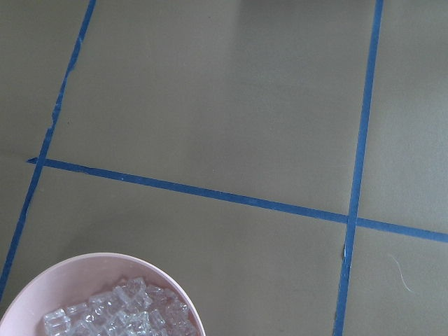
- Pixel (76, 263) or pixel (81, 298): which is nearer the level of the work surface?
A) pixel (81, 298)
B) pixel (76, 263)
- A) pixel (81, 298)
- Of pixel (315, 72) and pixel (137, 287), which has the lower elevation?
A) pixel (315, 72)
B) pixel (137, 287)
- A) pixel (315, 72)
